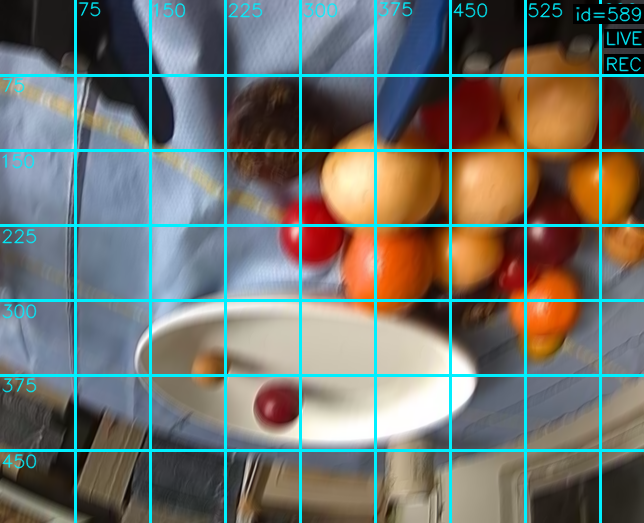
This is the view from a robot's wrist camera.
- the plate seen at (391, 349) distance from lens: 26.8 cm
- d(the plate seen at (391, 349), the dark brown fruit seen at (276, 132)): 19.0 cm
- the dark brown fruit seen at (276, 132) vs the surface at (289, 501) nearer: the dark brown fruit seen at (276, 132)
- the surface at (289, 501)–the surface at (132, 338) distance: 120.9 cm
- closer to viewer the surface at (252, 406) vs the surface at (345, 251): the surface at (345, 251)
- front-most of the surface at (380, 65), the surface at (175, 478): the surface at (380, 65)
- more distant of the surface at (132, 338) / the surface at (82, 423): the surface at (82, 423)
